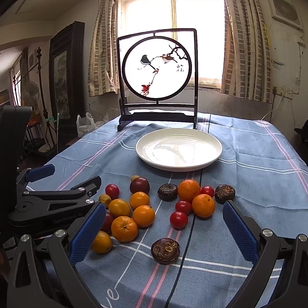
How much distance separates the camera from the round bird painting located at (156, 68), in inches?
Somewhere near 21.5 in.

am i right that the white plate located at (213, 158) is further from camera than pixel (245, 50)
No.

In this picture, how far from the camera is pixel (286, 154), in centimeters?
About 36.7 cm from the camera.

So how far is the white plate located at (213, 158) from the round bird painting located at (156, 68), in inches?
Close to 17.7 in.

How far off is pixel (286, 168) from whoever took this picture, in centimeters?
It's about 31.1 cm away.

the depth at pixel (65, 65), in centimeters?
Maybe 124.0 cm.

